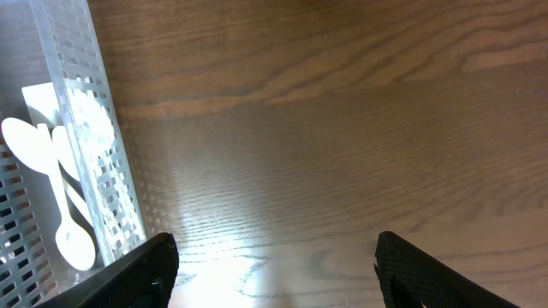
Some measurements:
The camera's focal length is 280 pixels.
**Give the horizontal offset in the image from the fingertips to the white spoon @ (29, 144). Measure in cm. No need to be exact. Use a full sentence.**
The side offset from the fingertips to the white spoon @ (29, 144) works out to 24 centimetres left.

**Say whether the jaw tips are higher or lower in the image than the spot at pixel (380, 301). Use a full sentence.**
In the image, the jaw tips appear higher than the spot at pixel (380, 301).

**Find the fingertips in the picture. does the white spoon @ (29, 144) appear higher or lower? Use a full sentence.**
The white spoon @ (29, 144) is higher in the picture.

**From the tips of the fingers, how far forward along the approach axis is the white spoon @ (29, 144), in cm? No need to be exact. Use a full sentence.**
Along the gripper's pointing direction, the white spoon @ (29, 144) lies ahead of the fingertips by 18 centimetres.

